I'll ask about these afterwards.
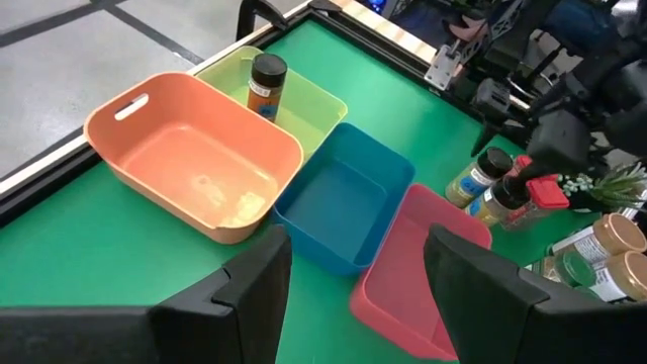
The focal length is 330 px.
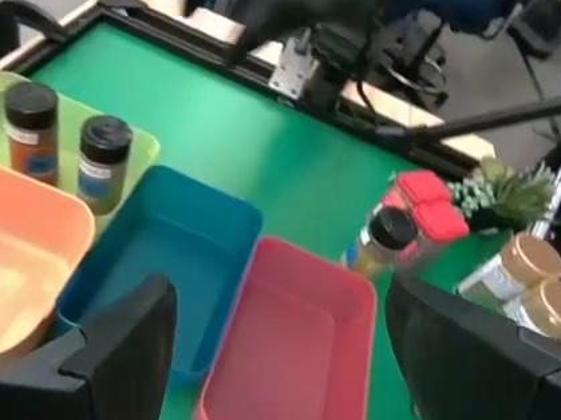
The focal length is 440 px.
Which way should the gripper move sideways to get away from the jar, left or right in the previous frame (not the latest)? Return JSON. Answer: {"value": "left"}
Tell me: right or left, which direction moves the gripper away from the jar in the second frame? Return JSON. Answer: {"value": "right"}
